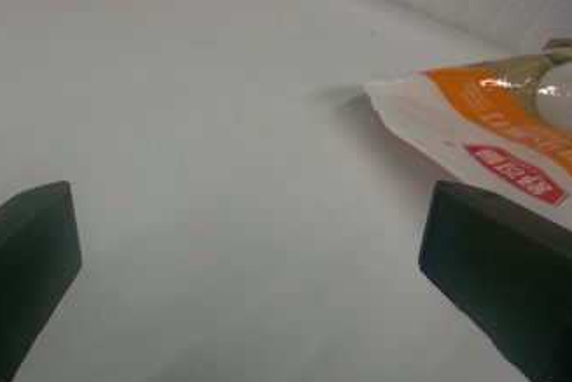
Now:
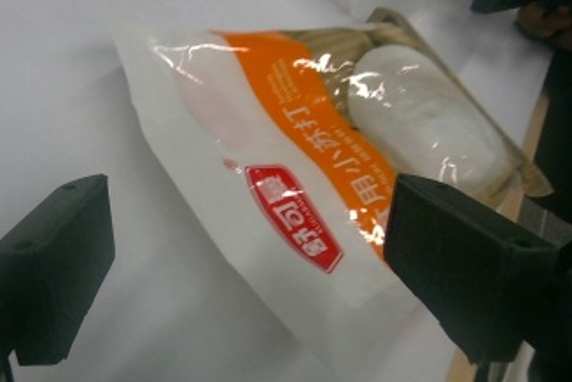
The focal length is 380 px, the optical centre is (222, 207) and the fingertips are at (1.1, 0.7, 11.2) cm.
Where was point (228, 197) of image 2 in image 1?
[457, 159]
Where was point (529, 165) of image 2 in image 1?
out of view
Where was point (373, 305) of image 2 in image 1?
out of view
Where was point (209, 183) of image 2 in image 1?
[441, 151]
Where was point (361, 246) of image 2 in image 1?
out of view
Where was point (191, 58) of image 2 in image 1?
[401, 87]
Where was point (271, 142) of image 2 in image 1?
[476, 133]
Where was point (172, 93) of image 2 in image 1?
[394, 107]
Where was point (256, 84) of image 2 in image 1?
[453, 100]
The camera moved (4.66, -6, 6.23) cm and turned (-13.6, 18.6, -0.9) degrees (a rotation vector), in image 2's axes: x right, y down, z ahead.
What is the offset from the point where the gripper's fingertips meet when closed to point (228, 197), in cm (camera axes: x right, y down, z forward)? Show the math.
Match in image 1: (457, 159)
Lens distortion: small
Without the rotation = (457, 159) rotated by (13.6, -18.6, 0.9) degrees = (319, 78)
Shift in y = 78 - 197 = -119 px
Pixels from centre = 78 - 207 = -129 px
Depth = (focal length · move down - pixels from centre · move ahead) / shift = (380 · (-6) - (-129) · 6.23) / (-119) = (-2280 - (-803.67)) / (-119) = -1476.33 / (-119) = 12.4 cm
Right of the camera = (x - centre x) · depth / focal length = (228 - 222) · 12.4 / 380 = 0.2 cm
Down from the camera = (y - centre y) · depth / focal length = (197 - 207) · 12.4 / 380 = -0.3 cm
From the fingertips = (right, down, depth) - fingertips = (0.2, -0.3, 12.4) - (1.1, 0.7, 11.2) = (-0.9, -1.0, 1.2) cm
Between the fingers? maybe
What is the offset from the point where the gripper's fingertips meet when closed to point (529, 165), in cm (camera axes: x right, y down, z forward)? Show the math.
Match in image 1: out of view, so can't triangulate
Estimated depth ≈ 19.7 cm
Right of the camera ≈ 16.1 cm
Down from the camera ≈ -2.2 cm
From the fingertips = (right, down, depth) - fingertips = (16.1, -2.2, 19.7) - (1.1, 0.7, 11.2) = (15.0, -2.9, 8.5) cm
Between the fingers? no
